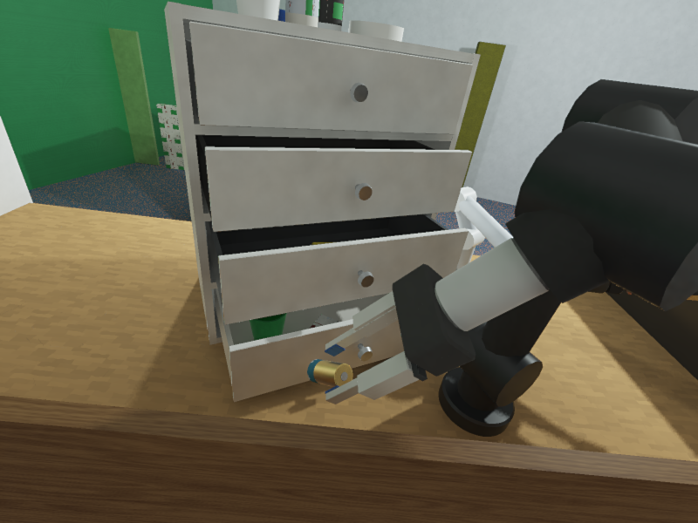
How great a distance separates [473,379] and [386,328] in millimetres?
171

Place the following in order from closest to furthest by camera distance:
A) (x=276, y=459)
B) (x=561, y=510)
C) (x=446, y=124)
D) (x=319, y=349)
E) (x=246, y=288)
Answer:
(x=276, y=459) → (x=561, y=510) → (x=246, y=288) → (x=319, y=349) → (x=446, y=124)

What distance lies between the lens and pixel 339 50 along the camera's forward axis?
1.638 ft

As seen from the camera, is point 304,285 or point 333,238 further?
point 333,238

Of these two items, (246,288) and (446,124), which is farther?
(446,124)

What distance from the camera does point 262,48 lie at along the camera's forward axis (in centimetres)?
45.7

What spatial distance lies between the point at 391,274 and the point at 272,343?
24.2 centimetres

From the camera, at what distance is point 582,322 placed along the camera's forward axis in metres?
0.911

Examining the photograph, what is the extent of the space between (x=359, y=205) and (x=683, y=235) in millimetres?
439

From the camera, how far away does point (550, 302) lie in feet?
1.583

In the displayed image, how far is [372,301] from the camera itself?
85.1cm

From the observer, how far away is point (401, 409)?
0.616 metres

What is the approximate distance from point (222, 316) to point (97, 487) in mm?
318

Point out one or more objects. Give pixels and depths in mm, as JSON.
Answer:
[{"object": "battery", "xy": [329, 372], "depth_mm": 362}]

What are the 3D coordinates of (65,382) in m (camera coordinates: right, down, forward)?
(-0.480, 0.205, 0.582)

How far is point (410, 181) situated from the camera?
60.4 cm

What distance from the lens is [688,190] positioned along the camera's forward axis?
7.33 inches

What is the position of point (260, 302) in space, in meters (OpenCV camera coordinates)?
(-0.139, 0.065, 0.538)
